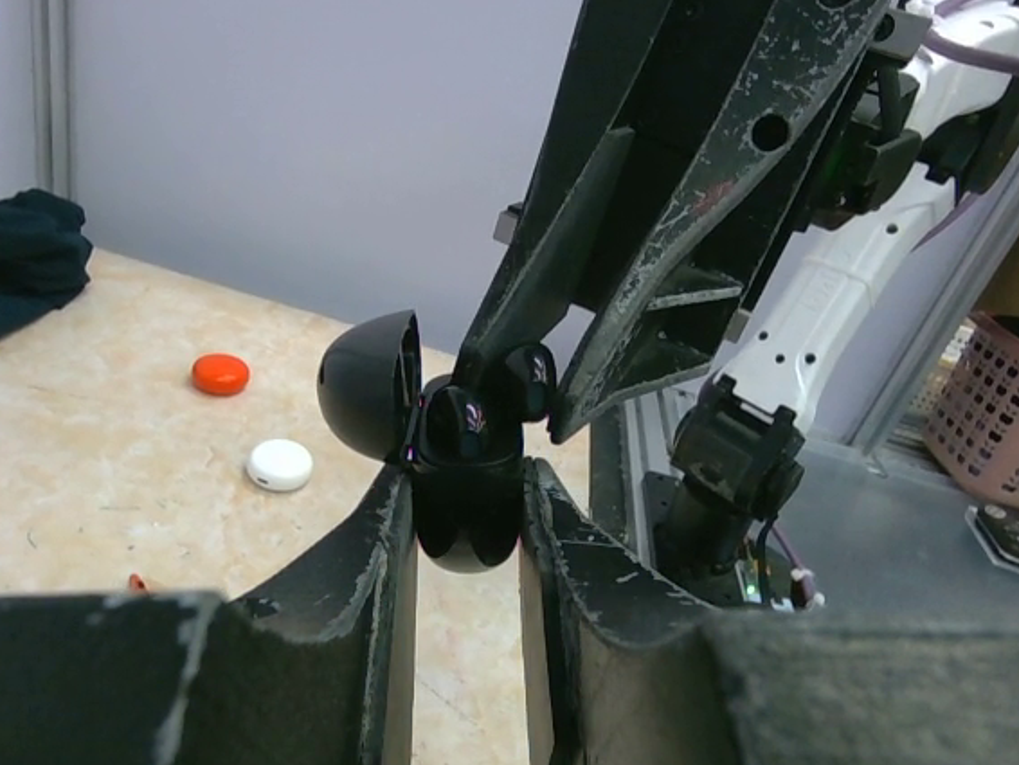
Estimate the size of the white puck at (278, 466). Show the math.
Actual size ≈ 4.8 cm
Opposite edges: (247, 466), (312, 466)
Size in pixels = 312 - 247 = 65 px
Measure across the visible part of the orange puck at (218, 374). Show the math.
Actual size ≈ 4.8 cm
Opposite edges: (191, 374), (249, 374)
Size in pixels = 249 - 191 = 58 px
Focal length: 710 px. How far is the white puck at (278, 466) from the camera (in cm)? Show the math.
Depth = focal length × actual size / size in pixels = 710 × 4.8 / 65 = 52.4 cm
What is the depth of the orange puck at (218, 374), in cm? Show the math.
Depth = focal length × actual size / size in pixels = 710 × 4.8 / 58 = 58.8 cm
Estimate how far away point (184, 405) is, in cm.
59.3
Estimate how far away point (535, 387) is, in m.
0.133
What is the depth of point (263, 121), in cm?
78.6
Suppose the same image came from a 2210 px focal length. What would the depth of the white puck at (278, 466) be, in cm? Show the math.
Depth = focal length × actual size / size in pixels = 2210 × 4.8 / 65 = 163.2 cm
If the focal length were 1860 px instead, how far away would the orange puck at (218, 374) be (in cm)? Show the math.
Depth = focal length × actual size / size in pixels = 1860 × 4.8 / 58 = 153.9 cm
